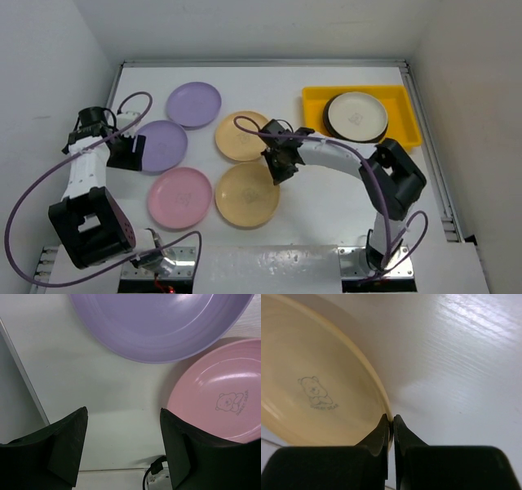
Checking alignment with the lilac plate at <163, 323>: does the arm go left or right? Right.
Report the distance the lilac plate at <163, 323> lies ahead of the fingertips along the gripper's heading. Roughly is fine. Around 4 inches.
